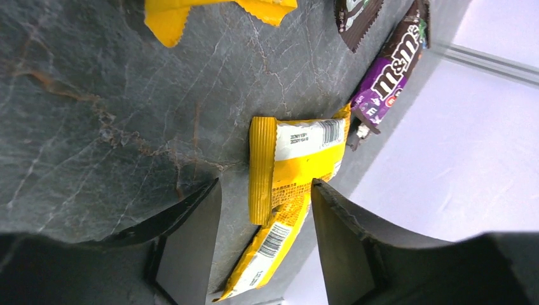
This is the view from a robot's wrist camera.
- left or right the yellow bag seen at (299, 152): right
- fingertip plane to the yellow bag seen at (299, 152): 0.9 in
